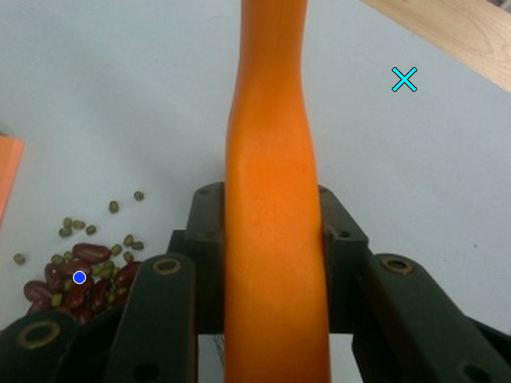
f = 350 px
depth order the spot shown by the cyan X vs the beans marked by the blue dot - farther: the spot shown by the cyan X
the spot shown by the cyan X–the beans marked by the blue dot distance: 7.9 inches
